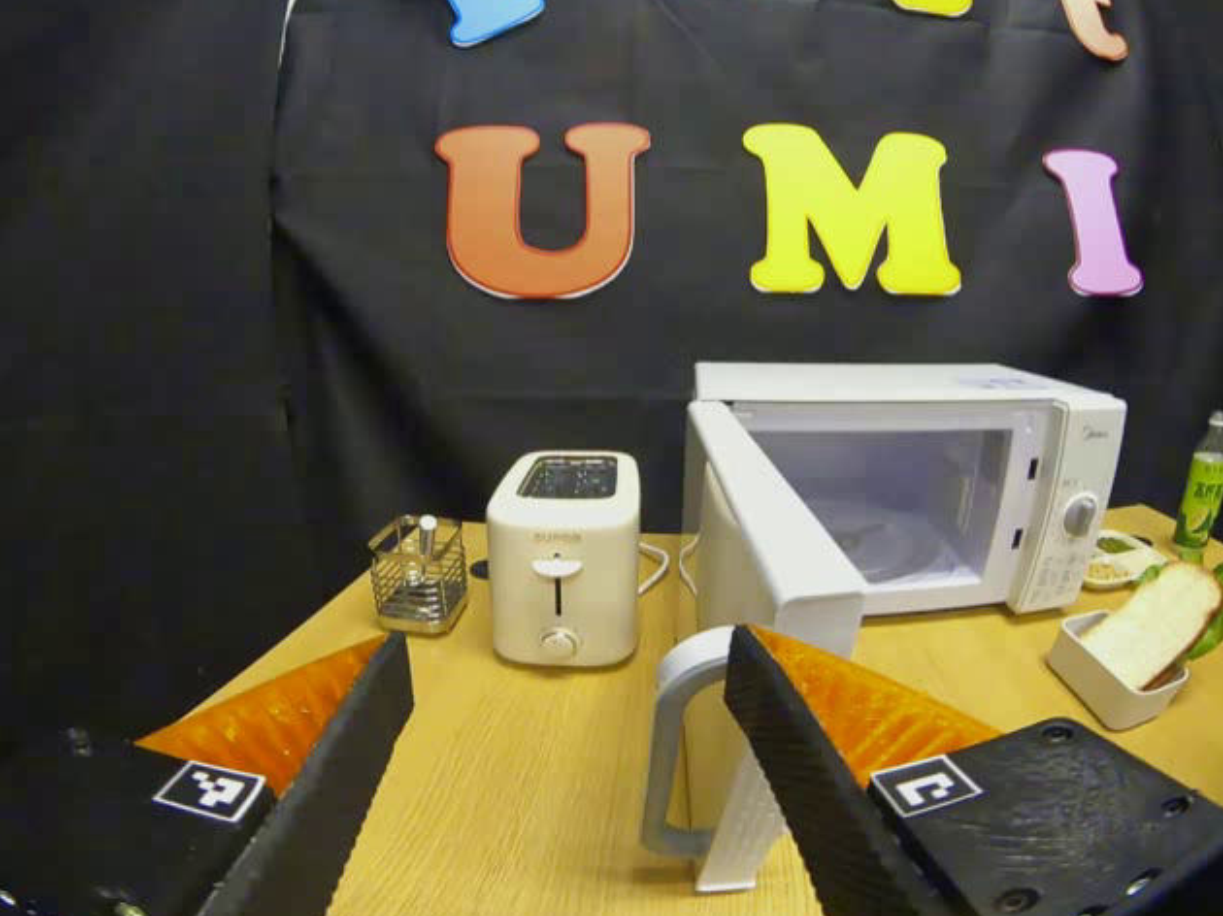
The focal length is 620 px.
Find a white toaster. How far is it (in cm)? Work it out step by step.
Pixel: (563, 501)
Endpoints: (488, 558), (637, 558)
Apparent size = 637 - 488 = 149 px
Physical size ≈ 11.2 cm
Depth = focal length * physical size / apparent size = 620 * 11.2 / 149 = 46.6 cm
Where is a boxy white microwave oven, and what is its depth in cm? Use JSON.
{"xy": [979, 482], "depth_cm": 47.5}
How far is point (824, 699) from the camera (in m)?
0.103
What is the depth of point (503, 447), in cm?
86.0
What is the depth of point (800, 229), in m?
0.829
